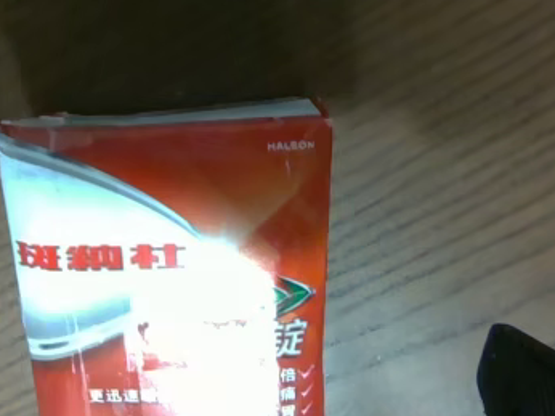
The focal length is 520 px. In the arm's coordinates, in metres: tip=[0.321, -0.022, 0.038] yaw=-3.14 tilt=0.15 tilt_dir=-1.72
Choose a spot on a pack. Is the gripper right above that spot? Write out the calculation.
Pack: pixel (167, 204)
Spot straight below the gripper: (219, 313)
Offset right in the image ≈ -0.011 m
Offset up in the image ≈ 0.025 m
Image right, in the arm's axes = (cos(yaw), sin(yaw)) = (cos(-3.14), sin(-3.14)) = (-1.000, -0.002)
Image up, in the arm's axes = (-sin(yaw), cos(yaw)) = (0.002, -1.000)
Move = offset right × image right + offset up × image up = -0.011 × (-1.000, -0.002) + 0.025 × (0.002, -1.000) = (0.011, -0.025) m
Goal = tip + move = (0.321, -0.022) + (0.011, -0.025) = (0.332, -0.047) m
Distance to move = √(0.011² + (-0.025)²) = 0.027 m
Lined up (within 0.02 m)? 0.027 ≥ 0.02, so no
